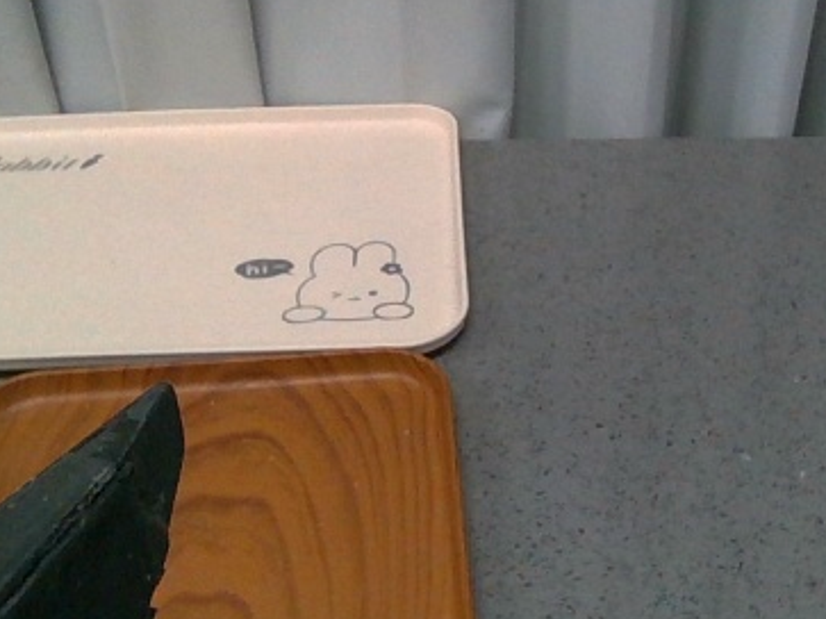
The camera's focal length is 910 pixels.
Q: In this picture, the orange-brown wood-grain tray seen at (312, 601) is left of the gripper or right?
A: Confirmed: left.
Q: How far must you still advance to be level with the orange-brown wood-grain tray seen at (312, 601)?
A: 0.136 m ahead.
